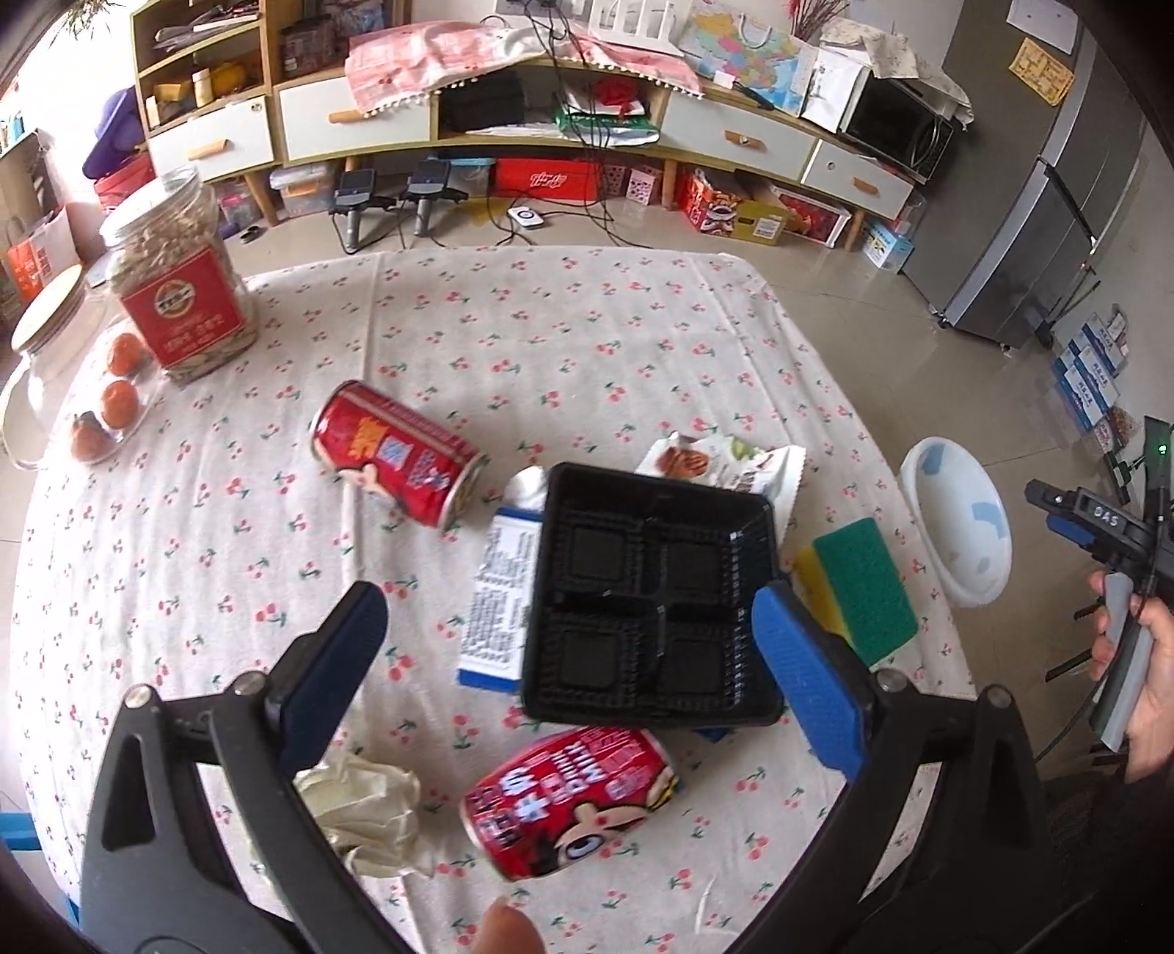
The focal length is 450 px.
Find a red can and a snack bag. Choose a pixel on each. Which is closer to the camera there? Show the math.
Red can: at (393, 456), depth ≈ 20.4 cm
Snack bag: at (723, 470), depth ≈ 28.0 cm
Depths: 20.4 < 28.0
Closer to the camera: red can
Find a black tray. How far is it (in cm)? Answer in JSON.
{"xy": [650, 595], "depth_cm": 18.5}
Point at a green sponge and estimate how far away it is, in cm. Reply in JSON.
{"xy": [866, 580], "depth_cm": 21.9}
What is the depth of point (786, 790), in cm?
17.7
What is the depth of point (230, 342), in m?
0.263
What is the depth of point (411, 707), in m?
0.184
